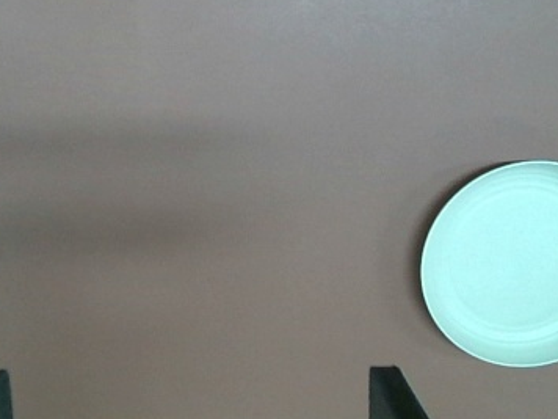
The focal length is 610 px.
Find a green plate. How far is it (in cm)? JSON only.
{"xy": [532, 253], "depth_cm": 63.8}
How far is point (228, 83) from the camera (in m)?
0.626
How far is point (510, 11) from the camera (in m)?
0.600
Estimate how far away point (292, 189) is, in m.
0.644
